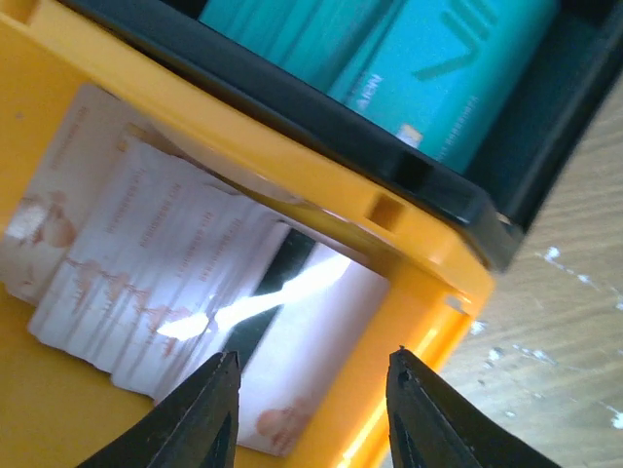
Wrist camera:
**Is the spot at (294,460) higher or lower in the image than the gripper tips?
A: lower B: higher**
A

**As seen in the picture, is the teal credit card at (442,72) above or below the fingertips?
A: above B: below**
A

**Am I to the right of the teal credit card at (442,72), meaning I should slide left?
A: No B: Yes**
A

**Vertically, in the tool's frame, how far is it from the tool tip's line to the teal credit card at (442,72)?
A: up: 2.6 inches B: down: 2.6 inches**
A

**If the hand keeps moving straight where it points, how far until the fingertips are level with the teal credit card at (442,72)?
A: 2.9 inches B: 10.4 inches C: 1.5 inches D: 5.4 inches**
A

